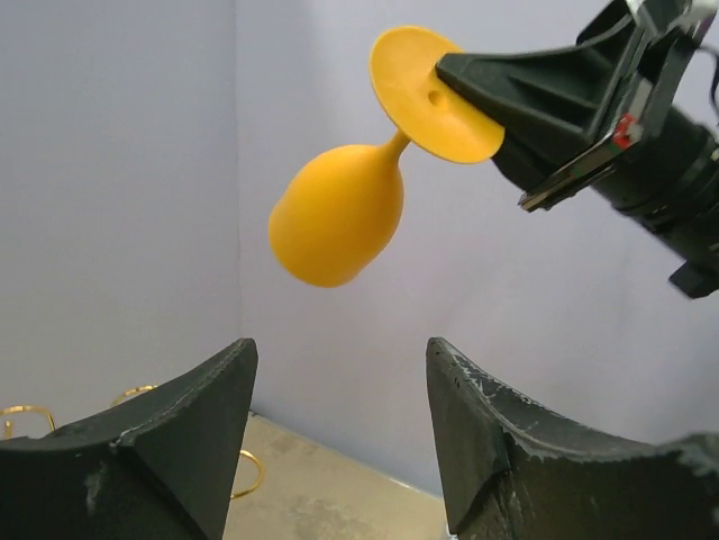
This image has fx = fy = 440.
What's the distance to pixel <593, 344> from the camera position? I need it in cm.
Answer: The z-distance from the camera to pixel <593, 344> is 62.1 cm.
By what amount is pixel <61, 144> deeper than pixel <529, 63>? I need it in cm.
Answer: The camera's distance to pixel <61, 144> is greater than its distance to pixel <529, 63> by 33.8 cm.
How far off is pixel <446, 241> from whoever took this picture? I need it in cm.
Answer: The photo places pixel <446, 241> at a depth of 68.8 cm.
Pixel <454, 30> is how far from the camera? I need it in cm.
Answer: Pixel <454, 30> appears at a camera distance of 61.3 cm.
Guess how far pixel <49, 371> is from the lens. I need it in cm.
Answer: In camera coordinates, pixel <49, 371> has a depth of 61.0 cm.
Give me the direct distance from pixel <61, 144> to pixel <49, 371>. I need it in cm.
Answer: The 3D distance between pixel <61, 144> and pixel <49, 371> comes to 31.4 cm.
